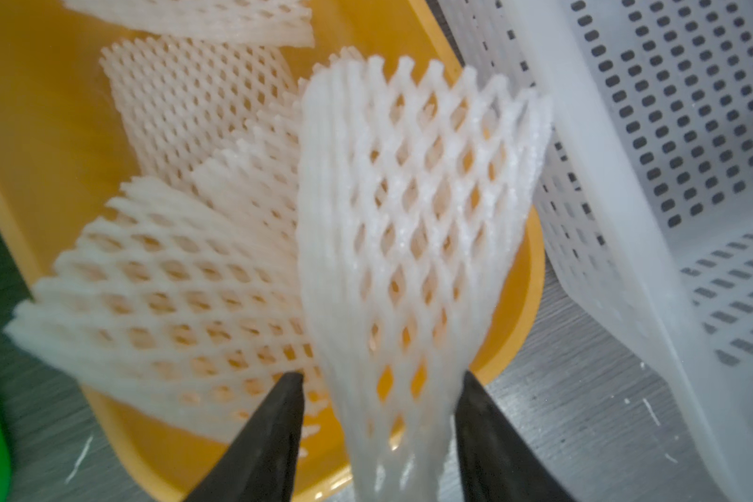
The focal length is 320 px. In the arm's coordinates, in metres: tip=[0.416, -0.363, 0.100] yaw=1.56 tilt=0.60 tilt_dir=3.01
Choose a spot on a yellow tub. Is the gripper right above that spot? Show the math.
Yellow tub: at (6, 112)
Spot straight below the gripper: (358, 331)
Offset right in the picture ~ -0.134 m
Offset up in the picture ~ 0.088 m
Picture right, in the arm's axes = (cos(yaw), sin(yaw)) = (cos(1.56), sin(1.56)) = (0.011, 1.000)
Picture up, in the arm's axes = (-sin(yaw), cos(yaw)) = (-1.000, 0.011)
Move = offset right * picture right + offset up * picture up = -0.134 * (0.011, 1.000) + 0.088 * (-1.000, 0.011) = (-0.089, -0.133) m
Target = tip + move = (0.416, -0.363) + (-0.089, -0.133) = (0.327, -0.496) m
Length of the move = sqrt((-0.089)**2 + (-0.133)**2) = 0.160 m
Lined up (within 0.02 m)? 0.160 >= 0.02, so no
